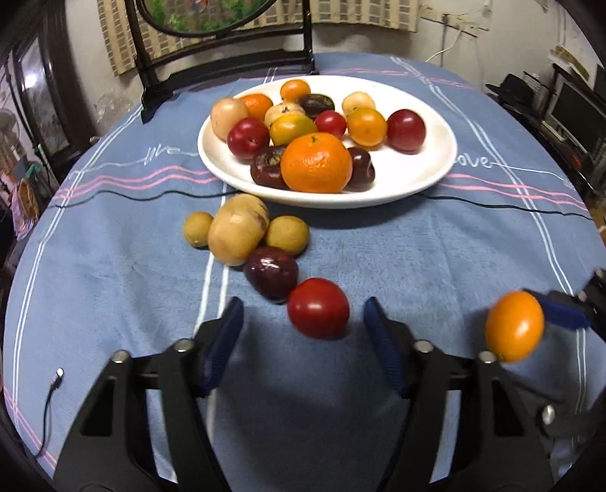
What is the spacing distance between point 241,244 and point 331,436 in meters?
0.116

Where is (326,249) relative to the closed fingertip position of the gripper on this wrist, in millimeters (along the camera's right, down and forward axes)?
(16, -28, 22)

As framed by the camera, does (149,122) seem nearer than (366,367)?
No

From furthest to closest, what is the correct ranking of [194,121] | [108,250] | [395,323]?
[194,121] > [108,250] > [395,323]

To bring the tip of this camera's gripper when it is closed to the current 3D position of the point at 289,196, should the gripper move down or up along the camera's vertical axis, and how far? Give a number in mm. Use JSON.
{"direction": "up", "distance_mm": 60}

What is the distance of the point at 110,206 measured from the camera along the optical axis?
187 millimetres

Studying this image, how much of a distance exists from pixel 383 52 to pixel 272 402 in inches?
47.68

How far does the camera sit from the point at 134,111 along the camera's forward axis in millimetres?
363

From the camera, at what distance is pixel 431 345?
71 mm

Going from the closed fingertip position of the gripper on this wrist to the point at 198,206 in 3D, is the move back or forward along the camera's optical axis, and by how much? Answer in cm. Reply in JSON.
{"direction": "forward", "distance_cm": 5.1}

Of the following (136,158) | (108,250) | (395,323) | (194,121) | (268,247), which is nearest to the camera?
(395,323)

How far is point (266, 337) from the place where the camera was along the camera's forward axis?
0.401 feet

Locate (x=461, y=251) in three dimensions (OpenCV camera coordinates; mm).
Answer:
(114, 9, 140)

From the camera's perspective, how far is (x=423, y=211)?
0.162 m

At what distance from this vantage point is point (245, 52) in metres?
0.780

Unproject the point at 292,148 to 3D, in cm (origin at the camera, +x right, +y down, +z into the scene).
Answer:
(-0.6, -5.5, 13.3)

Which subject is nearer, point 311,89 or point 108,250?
point 108,250

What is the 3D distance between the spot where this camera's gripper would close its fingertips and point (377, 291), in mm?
45

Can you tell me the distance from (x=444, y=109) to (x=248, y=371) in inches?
15.43

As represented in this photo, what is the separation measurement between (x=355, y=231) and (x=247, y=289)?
8.2 cm

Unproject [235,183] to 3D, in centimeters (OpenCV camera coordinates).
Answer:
(-4.4, -3.7, 14.6)

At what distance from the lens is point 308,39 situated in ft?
1.035

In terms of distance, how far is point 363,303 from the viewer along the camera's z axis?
0.130 metres

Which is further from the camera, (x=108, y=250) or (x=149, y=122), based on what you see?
(x=149, y=122)

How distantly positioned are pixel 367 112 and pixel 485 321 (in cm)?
19.4

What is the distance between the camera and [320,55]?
463mm
